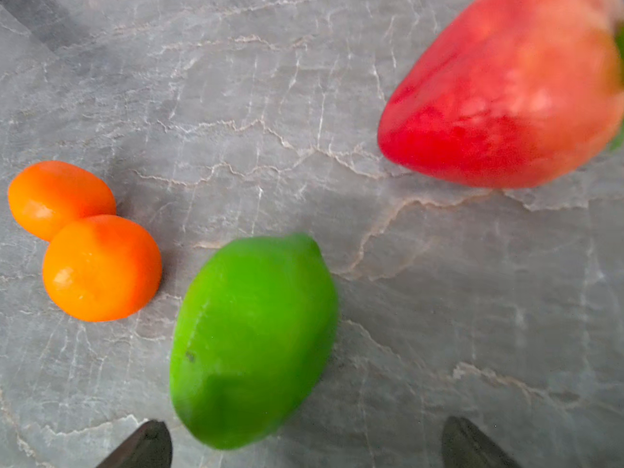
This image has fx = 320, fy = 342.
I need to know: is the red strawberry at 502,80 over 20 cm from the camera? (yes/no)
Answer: no
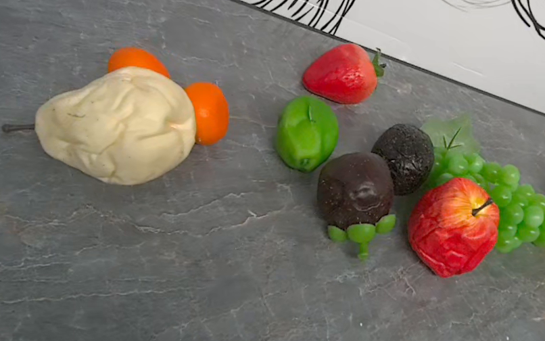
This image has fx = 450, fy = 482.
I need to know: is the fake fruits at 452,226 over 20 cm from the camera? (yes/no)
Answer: yes
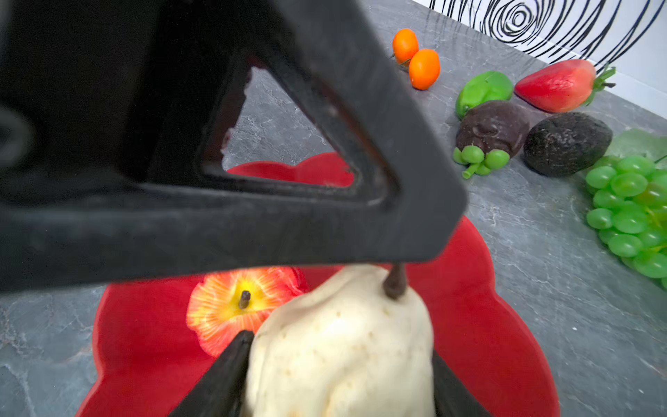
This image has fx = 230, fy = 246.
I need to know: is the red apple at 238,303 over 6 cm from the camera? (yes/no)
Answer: yes
